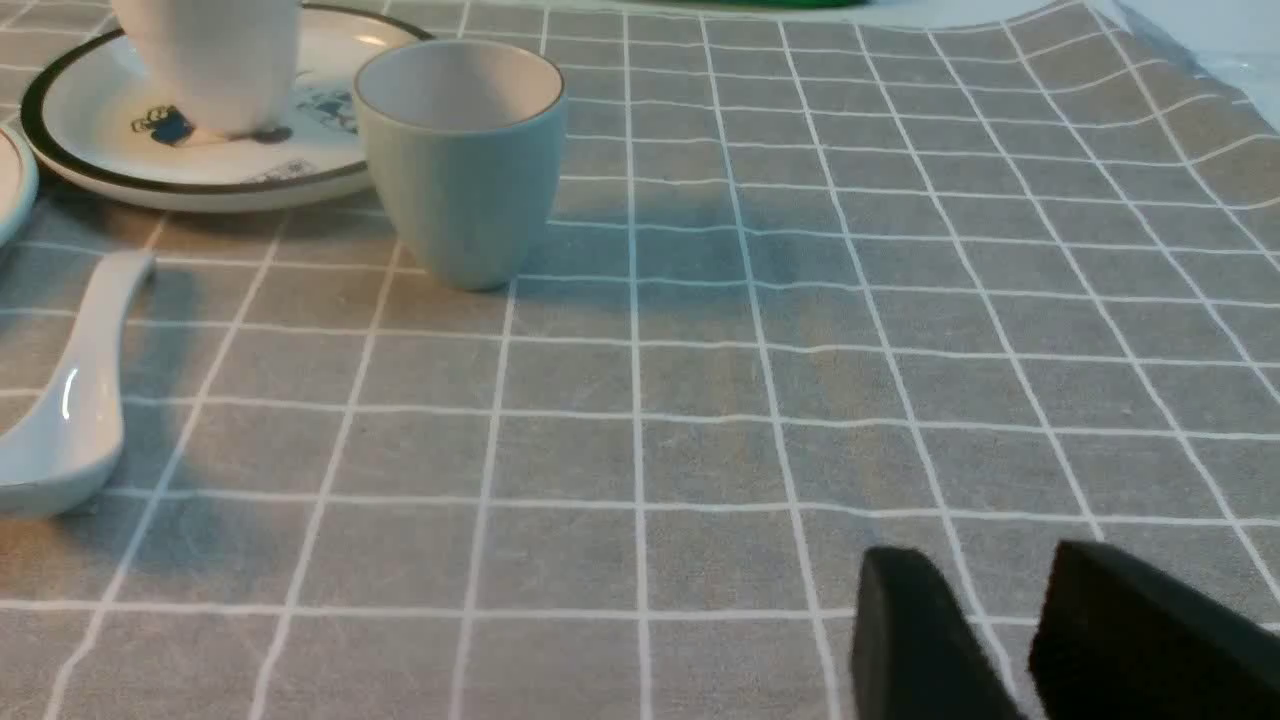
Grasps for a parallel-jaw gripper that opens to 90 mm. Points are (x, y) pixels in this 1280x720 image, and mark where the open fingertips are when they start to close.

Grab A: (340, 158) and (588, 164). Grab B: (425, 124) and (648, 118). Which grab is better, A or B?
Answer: A

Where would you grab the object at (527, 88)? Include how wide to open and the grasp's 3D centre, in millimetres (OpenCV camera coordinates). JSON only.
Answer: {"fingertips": [[340, 160], [587, 153]], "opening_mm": 90, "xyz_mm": [-71, -82, 339]}

